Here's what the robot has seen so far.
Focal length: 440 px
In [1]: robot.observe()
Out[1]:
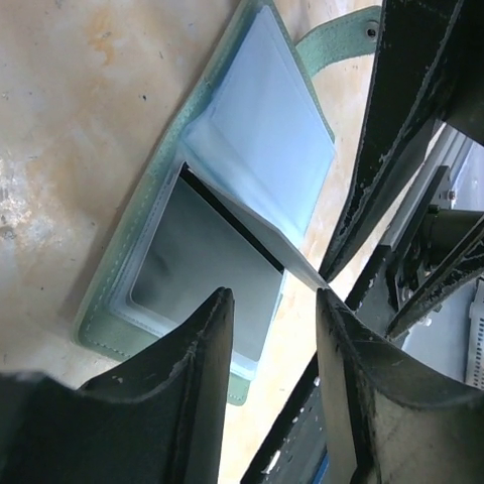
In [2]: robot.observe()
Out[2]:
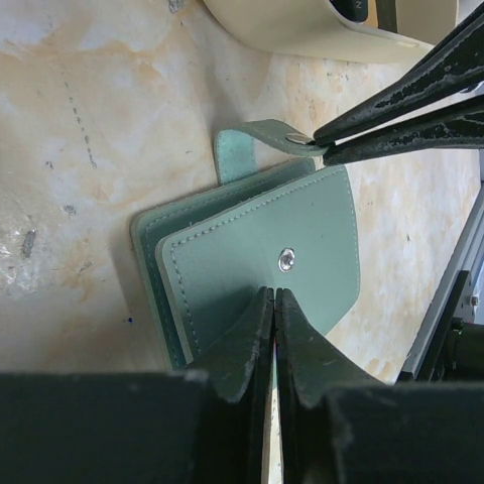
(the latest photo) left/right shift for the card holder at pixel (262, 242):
left by 4 mm
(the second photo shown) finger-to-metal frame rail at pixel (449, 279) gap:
335 mm
